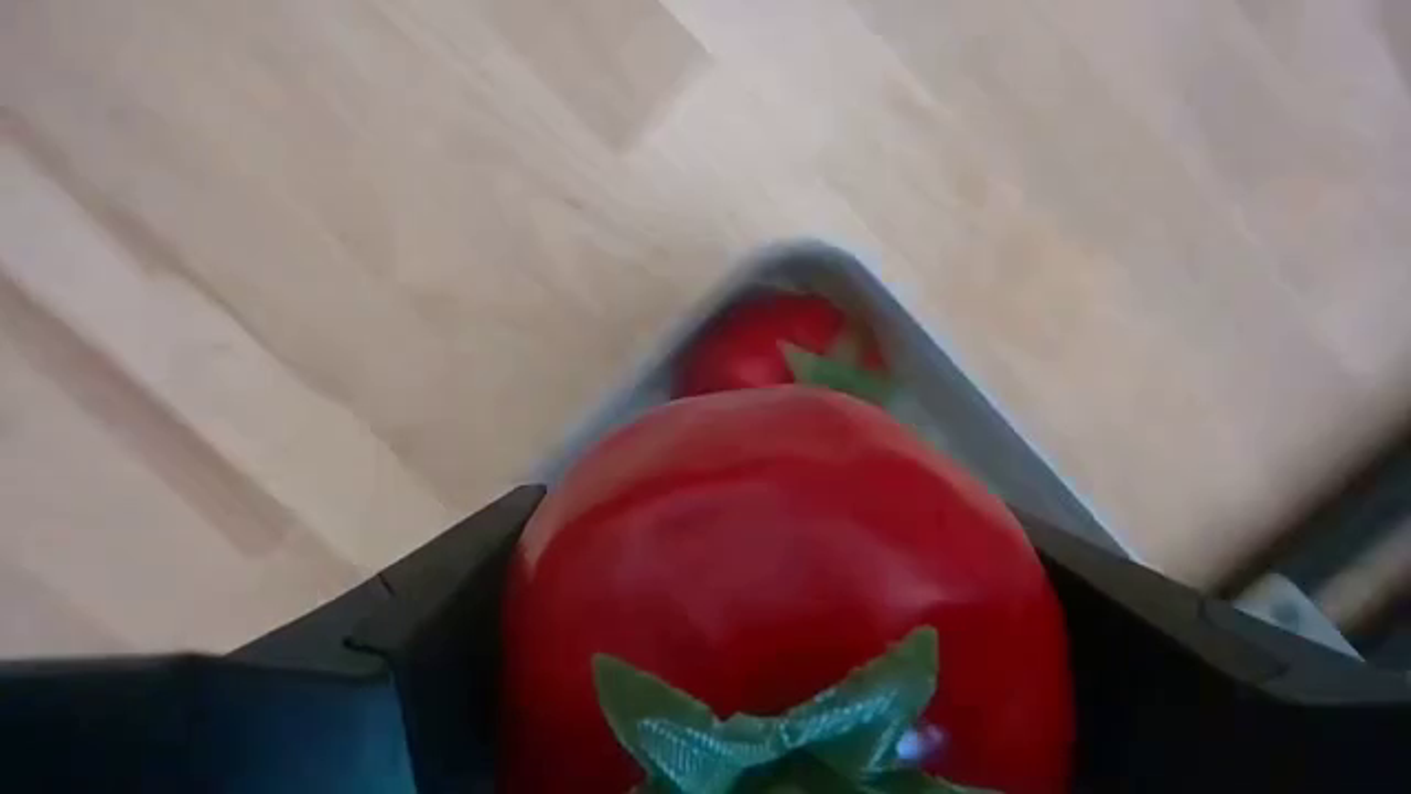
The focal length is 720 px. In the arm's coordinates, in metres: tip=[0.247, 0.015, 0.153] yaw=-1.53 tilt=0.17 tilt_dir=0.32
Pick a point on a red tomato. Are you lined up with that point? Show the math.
Red tomato: at (761, 532)
Where the gripper would land: (777, 520)
Gap right in the picture ≈ -0.003 m
Gap up in the picture ≈ 0.014 m
Picture right, in the arm's axes = (cos(yaw), sin(yaw)) = (cos(-1.53), sin(-1.53)) = (0.041, -0.999)
Picture up, in the arm's axes = (-sin(yaw), cos(yaw)) = (0.999, 0.041)
Move = gap right × picture right + gap up × picture up = -0.003 × (0.041, -0.999) + 0.014 × (0.999, 0.041) = (0.014, 0.004) m
Target = tip + move = (0.247, 0.015) + (0.014, 0.004) = (0.261, 0.019) m
Distance to move = √(0.014² + 0.004²) = 0.015 m
Lined up (within 0.02 m)? 0.015 < 0.02, so yes
